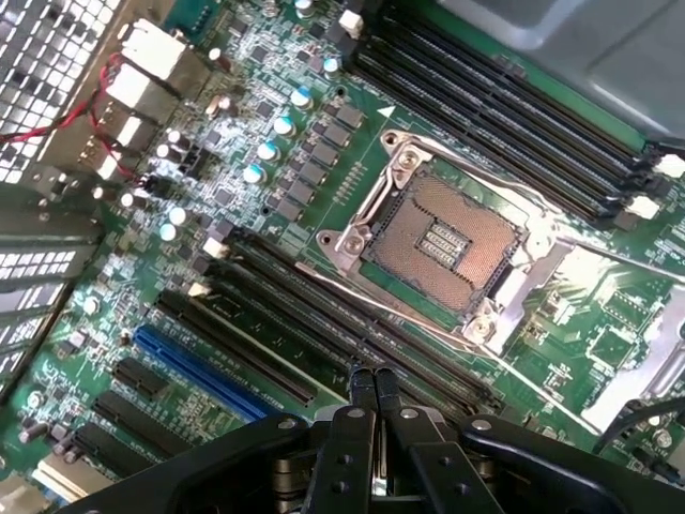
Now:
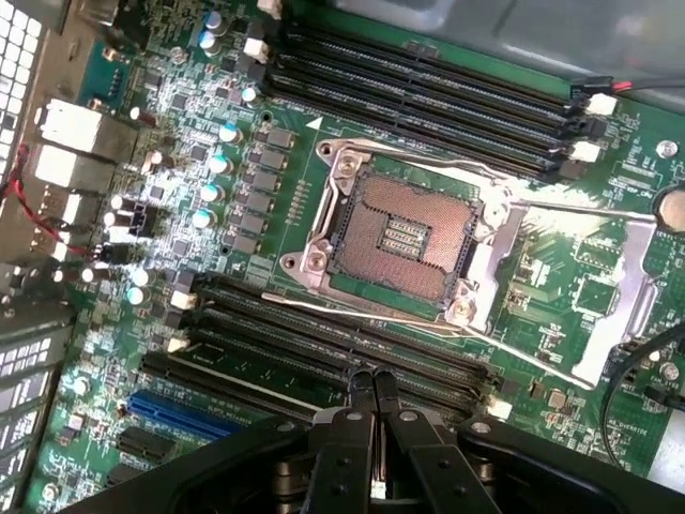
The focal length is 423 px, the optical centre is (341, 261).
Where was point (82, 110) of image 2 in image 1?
[168, 38]
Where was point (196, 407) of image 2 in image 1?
[197, 355]
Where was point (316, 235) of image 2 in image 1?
[359, 219]
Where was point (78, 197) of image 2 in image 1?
[138, 121]
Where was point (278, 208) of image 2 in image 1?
[329, 183]
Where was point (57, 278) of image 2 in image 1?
[96, 195]
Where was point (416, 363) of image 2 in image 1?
[423, 368]
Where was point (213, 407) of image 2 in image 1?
[214, 359]
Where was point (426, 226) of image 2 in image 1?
[468, 239]
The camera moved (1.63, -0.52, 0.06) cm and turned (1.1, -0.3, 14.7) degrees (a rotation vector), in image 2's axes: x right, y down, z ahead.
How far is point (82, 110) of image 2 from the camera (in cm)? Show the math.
Same point in image 1: (168, 38)
Lens distortion: small
Without the rotation = (168, 38) rotated by (-1.1, 0.3, -14.7) degrees = (123, 99)
Shift in x = 123 - 82 = 41 px
Pixels from centre = 123 - 341 = -218 px
Depth = (focal length × move right - pixels from centre × move ahead) / shift = (423 × 1.63 - (-218) × 0.06) / 41 = (689.49 - (-13.08)) / 41 = 702.57 / 41 = 17.1 cm
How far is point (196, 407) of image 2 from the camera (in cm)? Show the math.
Same point in image 1: (197, 355)
Lens distortion: small
Without the rotation = (197, 355) rotated by (-1.1, 0.3, -14.7) degrees = (228, 397)
Shift in x = 228 - 196 = 32 px
Pixels from centre = 228 - 341 = -113 px
Depth = (focal length × move right - pixels from centre × move ahead) / shift = (423 × 1.63 - (-113) × 0.06) / 32 = (689.49 - (-6.78)) / 32 = 696.27 / 32 = 21.8 cm
